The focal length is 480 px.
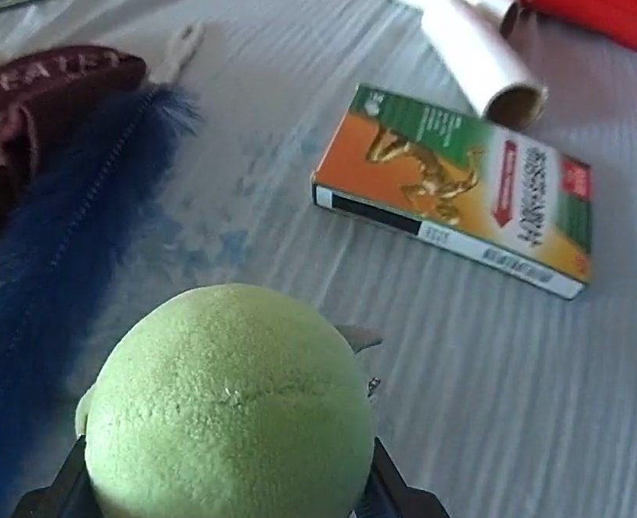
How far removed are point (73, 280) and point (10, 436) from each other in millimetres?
80

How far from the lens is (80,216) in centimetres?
21.9

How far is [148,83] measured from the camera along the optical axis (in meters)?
0.283

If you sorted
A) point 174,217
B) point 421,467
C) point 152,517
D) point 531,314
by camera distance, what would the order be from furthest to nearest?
1. point 174,217
2. point 531,314
3. point 421,467
4. point 152,517

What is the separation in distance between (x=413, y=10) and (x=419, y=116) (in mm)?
167

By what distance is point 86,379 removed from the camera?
189 mm

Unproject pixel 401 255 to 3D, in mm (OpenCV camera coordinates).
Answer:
(40, -2, 226)

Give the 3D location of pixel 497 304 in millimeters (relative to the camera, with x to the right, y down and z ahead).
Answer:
(85, 19, 214)

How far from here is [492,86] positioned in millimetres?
248

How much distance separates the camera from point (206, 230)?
23.2 centimetres

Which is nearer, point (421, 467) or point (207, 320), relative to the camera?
point (207, 320)

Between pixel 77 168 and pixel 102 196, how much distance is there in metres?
0.020

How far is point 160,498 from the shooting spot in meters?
0.075

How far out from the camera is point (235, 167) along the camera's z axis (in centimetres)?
25.4

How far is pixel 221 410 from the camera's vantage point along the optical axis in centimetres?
7.9

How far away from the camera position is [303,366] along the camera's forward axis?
0.291ft

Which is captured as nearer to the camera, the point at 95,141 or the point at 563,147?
the point at 95,141

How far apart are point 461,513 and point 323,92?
24.4cm

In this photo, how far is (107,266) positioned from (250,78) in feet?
0.518

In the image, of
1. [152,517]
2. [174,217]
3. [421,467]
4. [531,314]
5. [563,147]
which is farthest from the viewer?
[563,147]

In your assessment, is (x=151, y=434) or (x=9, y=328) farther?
(x=9, y=328)

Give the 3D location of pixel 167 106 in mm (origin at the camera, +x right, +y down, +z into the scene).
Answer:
(-89, -96, 275)

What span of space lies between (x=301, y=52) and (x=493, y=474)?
28.0 cm
